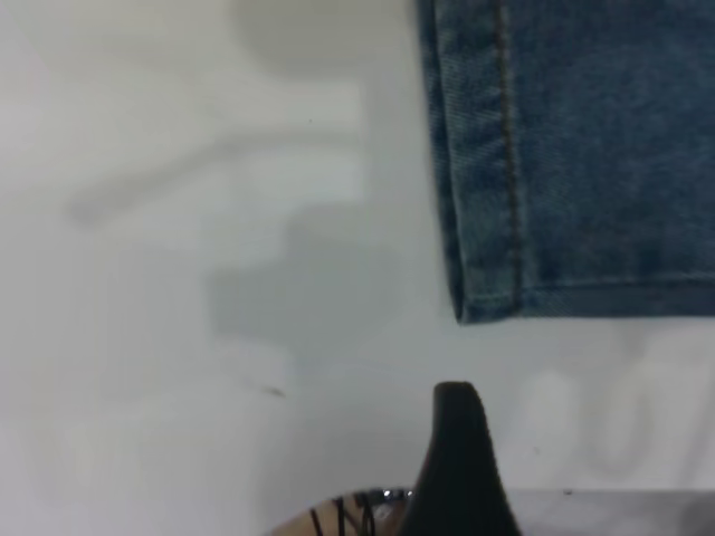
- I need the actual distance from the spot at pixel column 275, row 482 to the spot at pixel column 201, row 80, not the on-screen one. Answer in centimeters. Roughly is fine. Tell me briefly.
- About 10 cm.
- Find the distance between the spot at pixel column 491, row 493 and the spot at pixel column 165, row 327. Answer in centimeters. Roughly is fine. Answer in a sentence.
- The distance is about 10 cm.
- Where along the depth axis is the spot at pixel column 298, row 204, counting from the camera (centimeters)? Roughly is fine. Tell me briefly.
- Depth: 16 cm.
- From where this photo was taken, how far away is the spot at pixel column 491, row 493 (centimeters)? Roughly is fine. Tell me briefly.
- Roughly 9 cm from the viewpoint.
